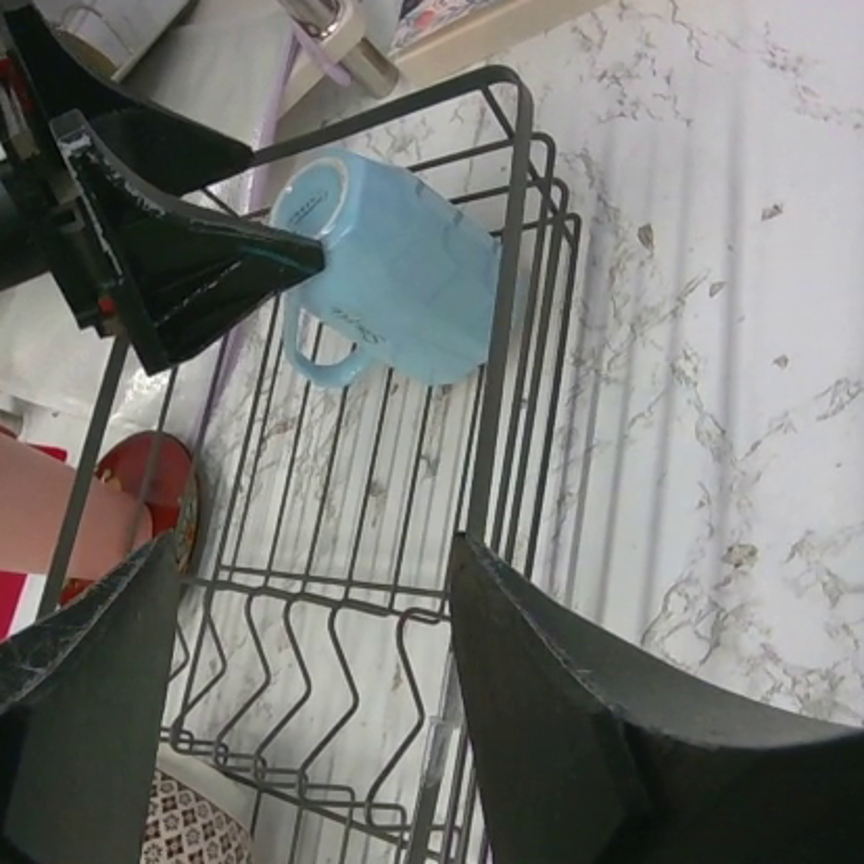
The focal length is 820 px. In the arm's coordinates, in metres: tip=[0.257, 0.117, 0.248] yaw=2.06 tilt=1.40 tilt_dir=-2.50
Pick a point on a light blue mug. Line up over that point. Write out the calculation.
Light blue mug: pixel (408, 280)
Spot straight below the gripper: (719, 712)
Error right in the picture ≈ -0.060 m
Error up in the picture ≈ 0.173 m
Picture right, in the arm's axes = (cos(yaw), sin(yaw)) = (cos(2.06), sin(2.06)) = (-0.470, 0.883)
Picture up, in the arm's axes = (-sin(yaw), cos(yaw)) = (-0.883, -0.470)
Move = error right × picture right + error up × picture up = -0.060 × (-0.470, 0.883) + 0.173 × (-0.883, -0.470) = (-0.125, -0.134) m
Target = tip + move = (0.257, 0.117) + (-0.125, -0.134) = (0.132, -0.017) m
Distance to move = √((-0.125)² + (-0.134)²) = 0.183 m
Lined up before the move (within 0.02 m)? 0.183 ≥ 0.02, so no
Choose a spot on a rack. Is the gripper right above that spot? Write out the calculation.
Rack: pixel (312, 681)
Spot straight below the gripper: (719, 712)
Error right in the picture ≈ -0.204 m
Error up in the picture ≈ 0.038 m
Picture right, in the arm's axes = (cos(yaw), sin(yaw)) = (cos(2.06), sin(2.06)) = (-0.470, 0.883)
Picture up, in the arm's axes = (-sin(yaw), cos(yaw)) = (-0.883, -0.470)
Move = error right × picture right + error up × picture up = -0.204 × (-0.470, 0.883) + 0.038 × (-0.883, -0.470) = (0.062, -0.198) m
Target = tip + move = (0.257, 0.117) + (0.062, -0.198) = (0.319, -0.081) m
Distance to move = √(0.062² + (-0.198)²) = 0.207 m
Lined up (within 0.02 m)? 0.207 ≥ 0.02, so no
